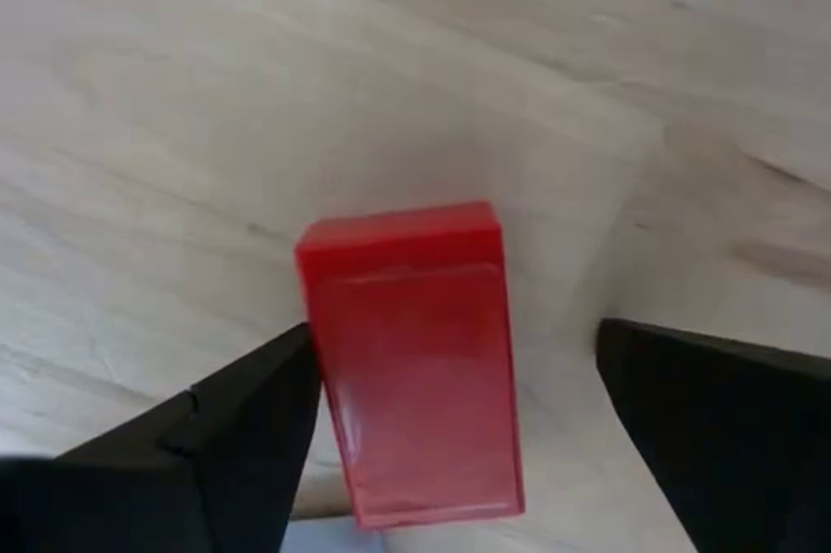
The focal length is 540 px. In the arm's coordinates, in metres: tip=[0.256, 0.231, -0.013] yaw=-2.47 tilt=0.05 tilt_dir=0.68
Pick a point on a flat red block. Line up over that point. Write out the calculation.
Flat red block: pixel (408, 421)
Where the gripper would land: (470, 343)
Offset right in the picture ≈ -0.011 m
Offset up in the picture ≈ -0.006 m
Picture right, in the arm's axes = (cos(yaw), sin(yaw)) = (cos(-2.47), sin(-2.47)) = (-0.783, -0.622)
Picture up, in the arm's axes = (-sin(yaw), cos(yaw)) = (0.622, -0.783)
Move = offset right * picture right + offset up * picture up = -0.011 * (-0.783, -0.622) + (-0.006) * (0.622, -0.783) = (0.005, 0.012) m
Target = tip + move = (0.256, 0.231) + (0.005, 0.012) = (0.261, 0.243) m
Distance to move = sqrt(0.005^2 + 0.012^2) = 0.013 m
Already lined up (within 0.02 m)? 0.013 < 0.02, so yes
